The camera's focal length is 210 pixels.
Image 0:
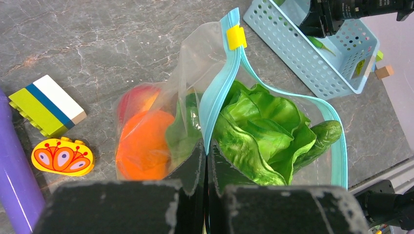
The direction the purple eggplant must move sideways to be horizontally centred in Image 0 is right.
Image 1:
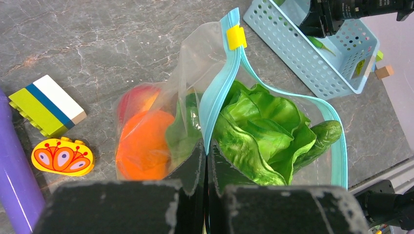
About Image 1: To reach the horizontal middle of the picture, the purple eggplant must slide right.
